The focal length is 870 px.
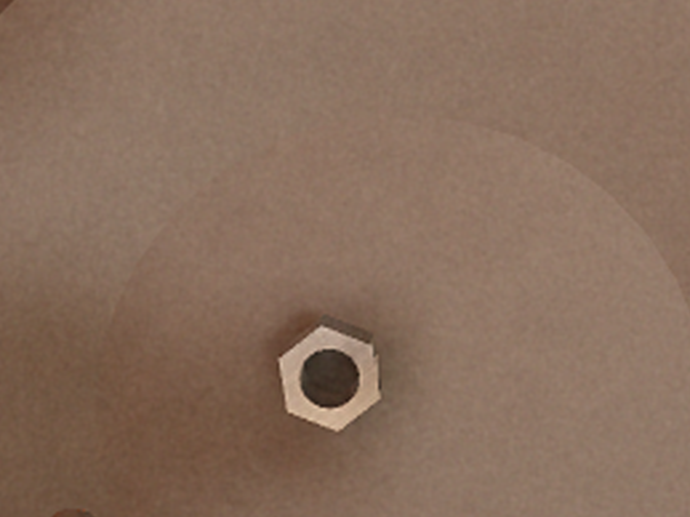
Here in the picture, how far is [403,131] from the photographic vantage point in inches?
7.14

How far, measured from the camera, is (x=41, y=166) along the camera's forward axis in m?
0.177

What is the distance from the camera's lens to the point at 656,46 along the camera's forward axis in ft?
0.544

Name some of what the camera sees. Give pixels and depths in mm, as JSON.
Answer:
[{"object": "plate", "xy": [531, 291], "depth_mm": 186}, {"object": "nut", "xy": [315, 398], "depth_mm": 186}]

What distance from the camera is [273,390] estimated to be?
0.632 ft
